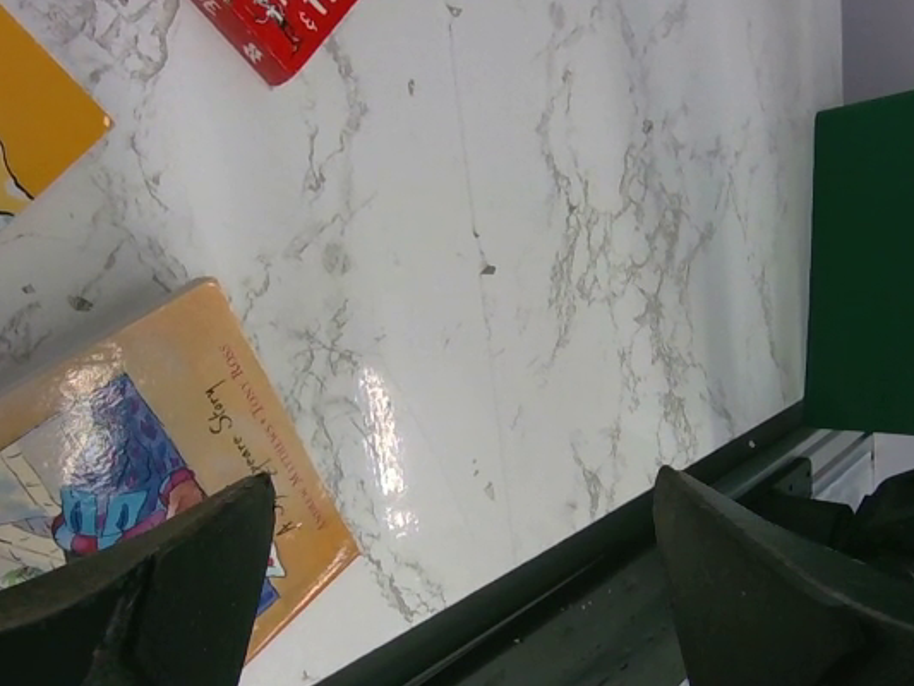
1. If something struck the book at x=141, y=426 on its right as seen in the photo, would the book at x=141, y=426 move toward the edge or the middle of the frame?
the edge
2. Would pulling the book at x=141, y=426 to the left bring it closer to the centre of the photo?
no
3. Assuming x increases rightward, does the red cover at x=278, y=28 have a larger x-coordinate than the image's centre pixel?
no
